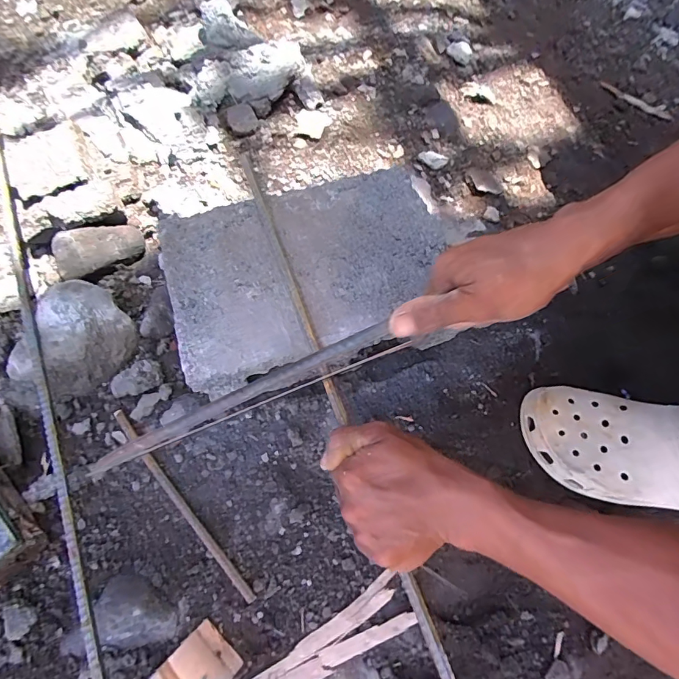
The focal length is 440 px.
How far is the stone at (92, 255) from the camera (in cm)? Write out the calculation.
Endpoints: (54, 258), (145, 241)
Real span ~ 11.9 cm
Span in pixels = sqrt((145 - 54)**2 + (258 - 241)**2) = 93 px
Distance from the camera = focal length * real span / span in pixels = 440 * 11.9 / 93 = 56.3 cm
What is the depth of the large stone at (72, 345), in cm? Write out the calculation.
Endpoints: (113, 299), (14, 398)
Real span ~ 16.0 cm
Span in pixels = sqrt((113 - 14)**2 + (398 - 299)**2) = 140 px
Distance from the camera = focal length * real span / span in pixels = 440 * 16.0 / 140 = 50.3 cm
